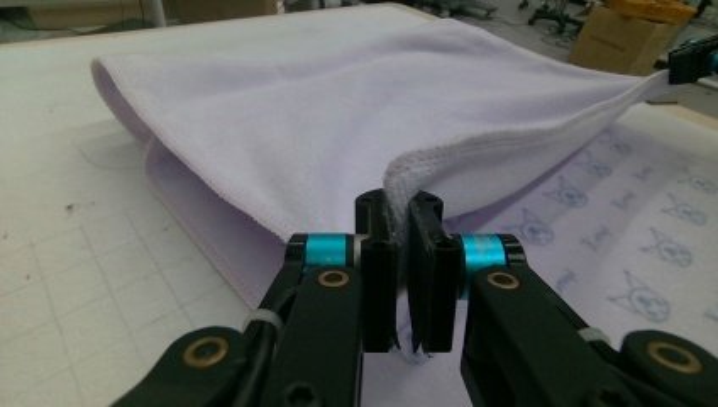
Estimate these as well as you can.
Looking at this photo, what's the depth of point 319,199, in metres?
approx. 0.189 metres

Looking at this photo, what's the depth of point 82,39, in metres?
approx. 0.347 metres

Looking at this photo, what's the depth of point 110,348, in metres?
approx. 0.137 metres

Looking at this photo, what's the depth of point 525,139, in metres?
approx. 0.170 metres

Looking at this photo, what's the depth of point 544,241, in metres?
approx. 0.209 metres

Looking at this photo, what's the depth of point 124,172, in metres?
approx. 0.212 metres

